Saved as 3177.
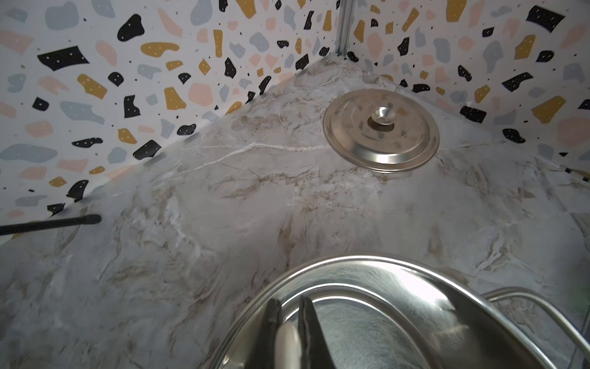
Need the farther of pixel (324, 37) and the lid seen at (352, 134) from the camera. Pixel (324, 37).
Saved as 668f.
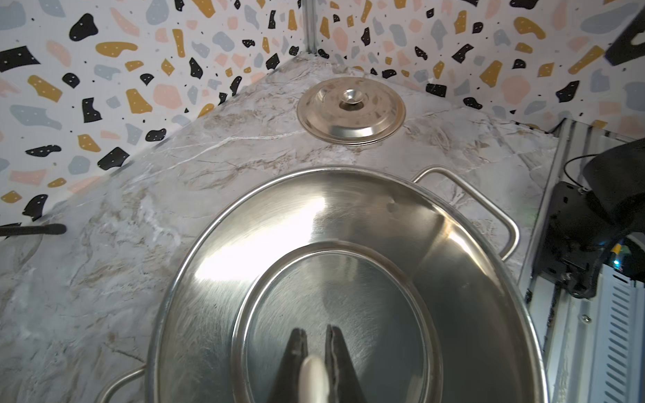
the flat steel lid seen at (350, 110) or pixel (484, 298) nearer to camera Pixel (484, 298).
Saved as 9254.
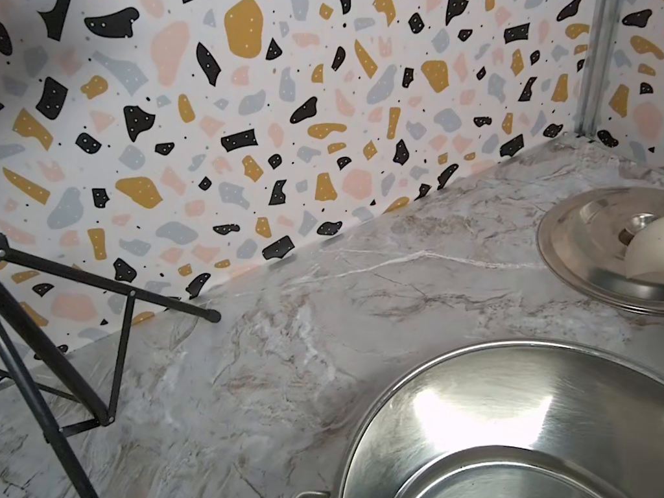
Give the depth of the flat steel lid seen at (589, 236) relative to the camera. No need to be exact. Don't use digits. Six hundred twenty-four millimetres.
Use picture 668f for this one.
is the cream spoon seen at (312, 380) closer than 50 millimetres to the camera Nope.
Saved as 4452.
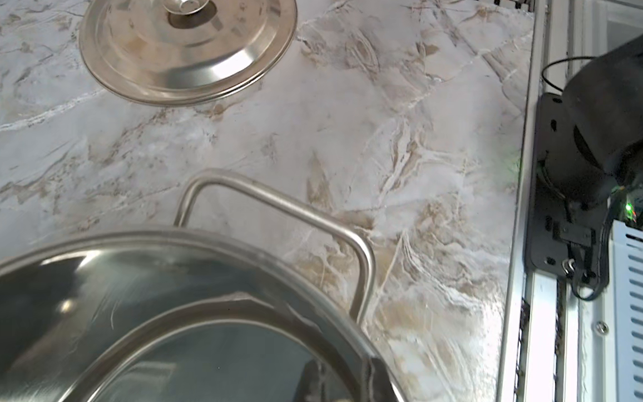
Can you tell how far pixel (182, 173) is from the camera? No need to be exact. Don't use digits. Three hundred eighty-one millimetres.
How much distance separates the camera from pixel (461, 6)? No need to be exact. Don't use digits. Four hundred sixty-eight millimetres.
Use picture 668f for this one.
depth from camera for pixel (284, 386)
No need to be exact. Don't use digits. Sixty-four millimetres.
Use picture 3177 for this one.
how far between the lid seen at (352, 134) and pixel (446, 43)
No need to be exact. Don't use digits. Three hundred nineteen millimetres.
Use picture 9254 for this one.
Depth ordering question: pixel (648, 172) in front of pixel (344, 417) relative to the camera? Nope.
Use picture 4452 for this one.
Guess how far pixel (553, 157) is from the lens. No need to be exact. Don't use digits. Three hundred fifty millimetres.
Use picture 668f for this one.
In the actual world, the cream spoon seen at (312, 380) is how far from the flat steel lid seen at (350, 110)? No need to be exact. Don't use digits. Five hundred forty-four millimetres.
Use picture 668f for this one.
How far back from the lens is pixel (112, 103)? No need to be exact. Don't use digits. Four hundred fifty-five millimetres.
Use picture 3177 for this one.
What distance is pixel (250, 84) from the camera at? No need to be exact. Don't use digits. Five hundred fifty-five millimetres.
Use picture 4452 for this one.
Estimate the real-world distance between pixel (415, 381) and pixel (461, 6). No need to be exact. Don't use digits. Four hundred twenty-four millimetres.
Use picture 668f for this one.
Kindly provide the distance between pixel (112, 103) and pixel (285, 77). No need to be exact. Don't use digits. Four hundred six millimetres.
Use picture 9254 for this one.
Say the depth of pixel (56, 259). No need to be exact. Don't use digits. Six hundred thirty millimetres.
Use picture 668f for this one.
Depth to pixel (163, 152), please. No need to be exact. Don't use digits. Five hundred six millimetres.
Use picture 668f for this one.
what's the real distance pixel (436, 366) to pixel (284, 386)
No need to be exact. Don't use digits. Two hundred eighty-eight millimetres.
